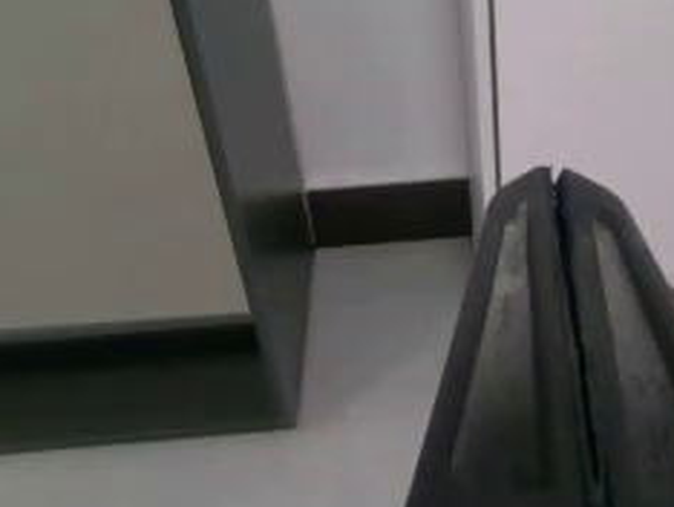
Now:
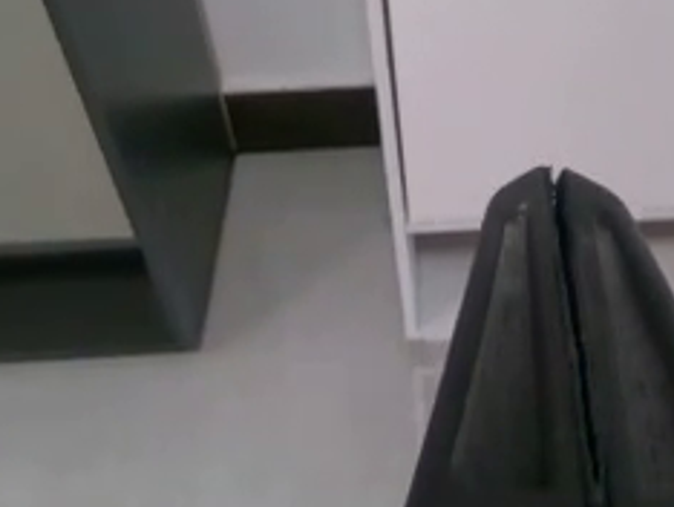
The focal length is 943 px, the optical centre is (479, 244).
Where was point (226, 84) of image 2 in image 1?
[309, 183]
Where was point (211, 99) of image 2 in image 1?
[297, 196]
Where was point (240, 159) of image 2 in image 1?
[320, 253]
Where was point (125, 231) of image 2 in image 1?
[241, 307]
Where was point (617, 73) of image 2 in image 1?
out of view
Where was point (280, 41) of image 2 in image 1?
[362, 140]
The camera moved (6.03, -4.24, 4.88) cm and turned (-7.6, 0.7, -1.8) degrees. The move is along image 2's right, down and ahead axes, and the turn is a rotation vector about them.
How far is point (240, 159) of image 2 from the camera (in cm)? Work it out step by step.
Same point in image 1: (320, 253)
Lens distortion: small
With the camera's turn undone = (320, 253) rotated by (7.6, -0.7, 1.8) degrees = (309, 122)
Disparity in x = 309 - 240 = 69 px
Pixels from centre = 309 - 479 = -170 px
Depth = (focal length * move right - pixels from centre * move ahead) / disparity = (943 * 6.03 - (-170) * 4.88) / 69 = (5686.29 - (-829.6)) / 69 = 6515.89 / 69 = 94.4 cm
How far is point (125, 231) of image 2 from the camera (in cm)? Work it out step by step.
Same point in image 1: (241, 307)
Lens distortion: small
With the camera's turn undone = (241, 307) rotated by (7.6, -0.7, 1.8) degrees = (229, 174)
Disparity in x = 229 - 125 = 104 px
Pixels from centre = 229 - 479 = -250 px
Depth = (focal length * move right - pixels from centre * move ahead) / disparity = (943 * 6.03 - (-250) * 4.88) / 104 = (5686.29 - (-1220)) / 104 = 6906.29 / 104 = 66.4 cm
